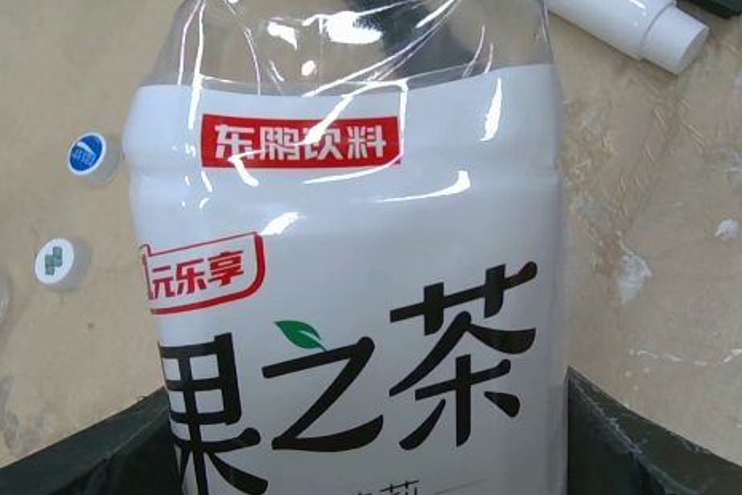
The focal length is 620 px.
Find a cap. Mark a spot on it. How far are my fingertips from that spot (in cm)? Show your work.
Where the fingertips would meet: at (385, 371), depth ≈ 14.8 cm
Cap: at (61, 264), depth ≈ 36.7 cm
Forward = object depth - fingertip depth = 36.7 - 14.8 = 21.9 cm
Right of the fingertips ≈ -20.6 cm
Down from the fingertips ≈ -2.7 cm
Total distance = √(forward² + right² + down²) = √(21.9² + (-20.6)² + (-2.7)²) = 30.2 cm
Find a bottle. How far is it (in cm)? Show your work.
Pixel: (340, 139)
Opposite edges: (145, 265), (563, 262)
Apparent size = √((563 - 145)² + (265 - 262)²) = 418 px
Actual size ≈ 6.1 cm
Distance = focal length × actual size / apparent size = 620 × 6.1 / 418 = 9.0 cm
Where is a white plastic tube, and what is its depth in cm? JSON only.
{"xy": [610, 3], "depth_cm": 29.9}
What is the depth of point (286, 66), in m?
0.086
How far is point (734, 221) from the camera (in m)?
0.281
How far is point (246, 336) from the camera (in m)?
0.088
